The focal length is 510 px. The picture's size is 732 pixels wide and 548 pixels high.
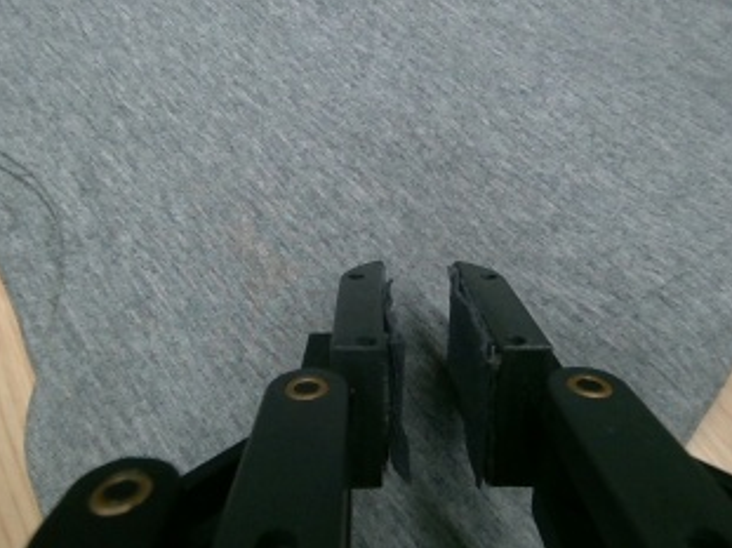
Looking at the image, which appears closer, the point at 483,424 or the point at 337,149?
the point at 483,424

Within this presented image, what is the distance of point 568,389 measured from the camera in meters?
0.06

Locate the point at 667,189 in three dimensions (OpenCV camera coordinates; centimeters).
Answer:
(6.5, -1.8, 10.9)

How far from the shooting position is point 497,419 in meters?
0.07

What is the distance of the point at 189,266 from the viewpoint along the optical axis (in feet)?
0.35

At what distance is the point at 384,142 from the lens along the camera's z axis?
12.0 cm

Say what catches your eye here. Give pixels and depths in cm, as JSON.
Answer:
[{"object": "beanie", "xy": [349, 154], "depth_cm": 11.9}]

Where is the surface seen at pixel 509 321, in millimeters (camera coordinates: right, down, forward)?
(21, 7, 74)

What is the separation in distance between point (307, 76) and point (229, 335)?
0.07 m

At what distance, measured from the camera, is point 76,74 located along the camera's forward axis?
134mm

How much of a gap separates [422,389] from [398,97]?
7.3cm

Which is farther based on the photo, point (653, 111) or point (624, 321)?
point (653, 111)

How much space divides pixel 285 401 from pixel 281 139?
0.08 metres

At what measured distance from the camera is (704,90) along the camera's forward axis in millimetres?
132

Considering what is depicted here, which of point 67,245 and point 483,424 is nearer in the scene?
point 483,424

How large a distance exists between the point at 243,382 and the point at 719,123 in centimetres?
13.4

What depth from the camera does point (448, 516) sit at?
0.276 ft

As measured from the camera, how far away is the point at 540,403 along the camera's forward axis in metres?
0.07
